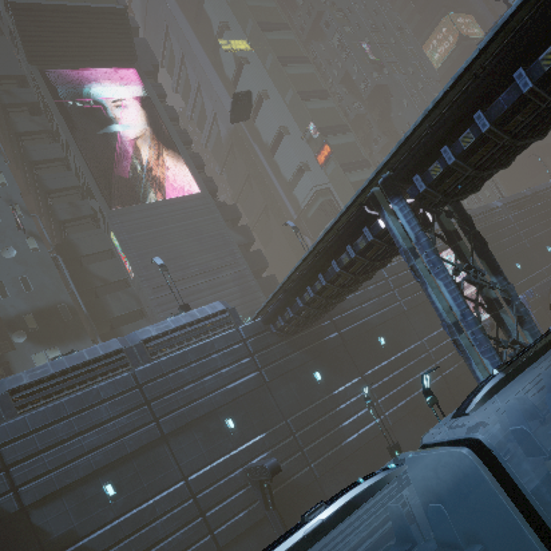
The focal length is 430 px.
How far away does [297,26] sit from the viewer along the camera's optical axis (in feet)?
265

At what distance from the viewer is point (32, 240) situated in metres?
36.6

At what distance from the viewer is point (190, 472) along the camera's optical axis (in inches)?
823

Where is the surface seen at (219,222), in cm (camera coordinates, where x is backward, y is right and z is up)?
(-4124, -484, 465)

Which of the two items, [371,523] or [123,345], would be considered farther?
[123,345]

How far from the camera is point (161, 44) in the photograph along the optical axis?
84.2 metres

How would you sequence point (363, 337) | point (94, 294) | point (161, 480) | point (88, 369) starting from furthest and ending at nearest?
1. point (94, 294)
2. point (363, 337)
3. point (88, 369)
4. point (161, 480)

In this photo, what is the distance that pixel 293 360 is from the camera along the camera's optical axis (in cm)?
2521

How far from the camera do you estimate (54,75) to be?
61963 millimetres

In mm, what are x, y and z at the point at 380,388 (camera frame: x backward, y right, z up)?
(-26343, 6809, -7317)

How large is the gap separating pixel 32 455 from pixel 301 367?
13.7 metres

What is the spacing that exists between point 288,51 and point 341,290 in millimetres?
55801

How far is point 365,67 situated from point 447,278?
64006 mm

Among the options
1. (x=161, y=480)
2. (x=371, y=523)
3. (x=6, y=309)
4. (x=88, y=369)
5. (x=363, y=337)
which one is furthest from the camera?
(x=6, y=309)

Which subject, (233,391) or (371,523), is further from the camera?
(233,391)

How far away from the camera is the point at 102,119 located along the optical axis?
61.5 meters

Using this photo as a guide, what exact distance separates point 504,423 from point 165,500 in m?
15.5

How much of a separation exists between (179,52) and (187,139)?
39.3 meters

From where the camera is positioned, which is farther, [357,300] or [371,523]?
[357,300]

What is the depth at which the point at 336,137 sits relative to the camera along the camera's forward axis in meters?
61.3

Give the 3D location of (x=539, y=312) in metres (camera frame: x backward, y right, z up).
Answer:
(-35.18, 23.50, -3.24)

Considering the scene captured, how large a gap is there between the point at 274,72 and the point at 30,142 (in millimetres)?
34932

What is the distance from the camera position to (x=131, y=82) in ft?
162
